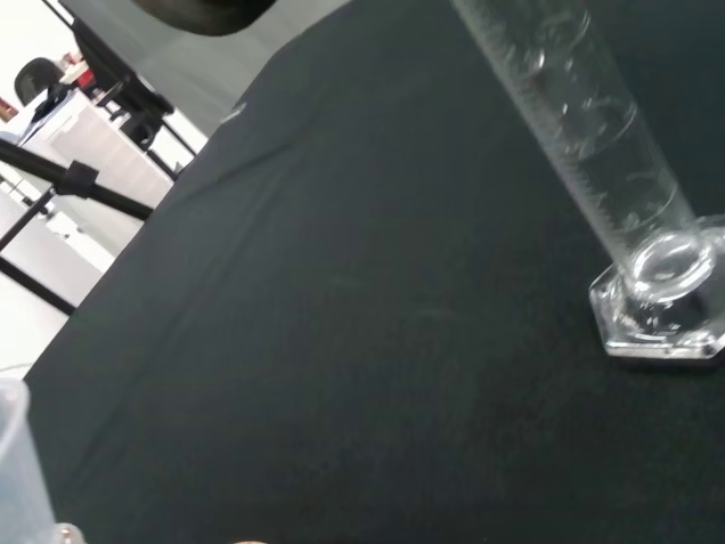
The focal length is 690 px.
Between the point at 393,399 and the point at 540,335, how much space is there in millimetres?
67

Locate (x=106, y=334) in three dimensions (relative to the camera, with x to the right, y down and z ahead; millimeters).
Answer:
(-210, 52, 577)

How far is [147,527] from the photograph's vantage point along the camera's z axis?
33.9 cm

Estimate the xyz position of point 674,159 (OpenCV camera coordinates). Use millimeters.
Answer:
(125, -45, 280)

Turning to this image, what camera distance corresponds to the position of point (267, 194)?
56.4cm

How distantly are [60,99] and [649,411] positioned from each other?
2607 millimetres

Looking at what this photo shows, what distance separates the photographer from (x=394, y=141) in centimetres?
47.1

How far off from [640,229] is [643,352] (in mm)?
39

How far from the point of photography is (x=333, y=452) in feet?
0.947

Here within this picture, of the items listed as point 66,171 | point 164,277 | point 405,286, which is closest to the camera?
point 405,286

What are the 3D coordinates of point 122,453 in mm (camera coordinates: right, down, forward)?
(-140, 106, 409)

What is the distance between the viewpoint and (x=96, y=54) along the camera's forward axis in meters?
2.924

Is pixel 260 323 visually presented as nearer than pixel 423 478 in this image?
No

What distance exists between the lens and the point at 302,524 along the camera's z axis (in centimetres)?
27.2

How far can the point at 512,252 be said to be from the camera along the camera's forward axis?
30.5 centimetres

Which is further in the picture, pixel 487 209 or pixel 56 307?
pixel 56 307

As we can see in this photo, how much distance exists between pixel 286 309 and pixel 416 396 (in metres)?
0.143

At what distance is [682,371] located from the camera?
0.211 meters

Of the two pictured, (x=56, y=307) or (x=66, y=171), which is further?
(x=56, y=307)

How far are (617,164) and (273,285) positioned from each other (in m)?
0.270

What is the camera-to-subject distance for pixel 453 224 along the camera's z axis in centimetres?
35.1

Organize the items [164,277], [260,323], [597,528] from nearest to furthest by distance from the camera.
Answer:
1. [597,528]
2. [260,323]
3. [164,277]

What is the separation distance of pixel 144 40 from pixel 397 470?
1979mm
